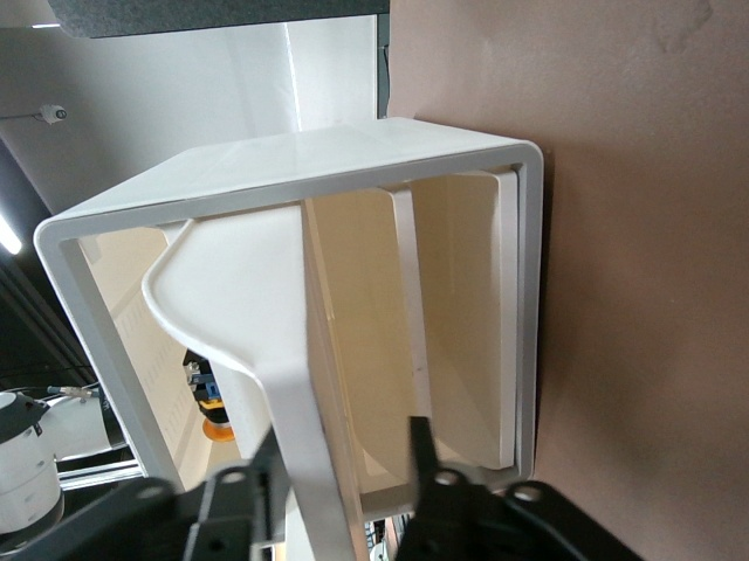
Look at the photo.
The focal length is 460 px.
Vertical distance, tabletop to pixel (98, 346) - 29 cm
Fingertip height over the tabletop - 15 cm
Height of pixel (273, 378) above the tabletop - 17 cm
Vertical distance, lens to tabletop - 15 cm
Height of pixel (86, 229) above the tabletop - 27 cm
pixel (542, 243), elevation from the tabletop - 0 cm
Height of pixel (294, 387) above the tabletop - 16 cm
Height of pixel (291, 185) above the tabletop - 16 cm
